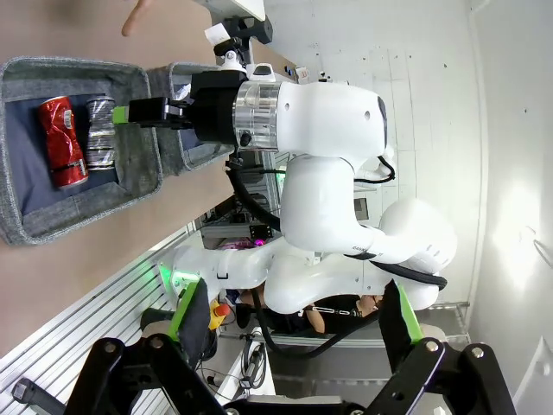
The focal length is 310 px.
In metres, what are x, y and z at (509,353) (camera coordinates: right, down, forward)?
(2.113, 1.305, 2.113)

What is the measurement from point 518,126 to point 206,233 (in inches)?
103.07

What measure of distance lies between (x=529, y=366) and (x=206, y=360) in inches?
97.77

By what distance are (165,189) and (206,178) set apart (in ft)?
0.598

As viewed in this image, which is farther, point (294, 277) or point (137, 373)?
point (294, 277)

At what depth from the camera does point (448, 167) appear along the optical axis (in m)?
3.004

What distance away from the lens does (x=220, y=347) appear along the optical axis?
3.553 ft

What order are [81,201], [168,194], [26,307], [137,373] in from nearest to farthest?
[137,373] < [26,307] < [81,201] < [168,194]

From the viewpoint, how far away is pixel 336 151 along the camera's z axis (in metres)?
0.348

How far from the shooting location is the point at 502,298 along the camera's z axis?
2425 millimetres

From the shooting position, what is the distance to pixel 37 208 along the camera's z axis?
34.1 cm

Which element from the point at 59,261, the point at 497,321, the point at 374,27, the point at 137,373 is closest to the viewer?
the point at 137,373

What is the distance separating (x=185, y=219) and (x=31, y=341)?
0.445 meters

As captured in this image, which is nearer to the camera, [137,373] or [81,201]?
[137,373]

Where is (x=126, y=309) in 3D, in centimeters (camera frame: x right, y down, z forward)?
(-37.3, 23.9, 67.8)

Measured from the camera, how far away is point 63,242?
15.43 inches

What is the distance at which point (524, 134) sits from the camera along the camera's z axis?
1920 millimetres

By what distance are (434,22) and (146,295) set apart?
341.7cm

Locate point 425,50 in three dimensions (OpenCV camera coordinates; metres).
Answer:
(1.498, -1.646, 2.687)

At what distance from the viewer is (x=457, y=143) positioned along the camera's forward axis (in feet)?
9.481

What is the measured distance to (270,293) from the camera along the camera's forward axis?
738 mm

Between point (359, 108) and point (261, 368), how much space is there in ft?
3.767

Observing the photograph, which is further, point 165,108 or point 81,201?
point 81,201
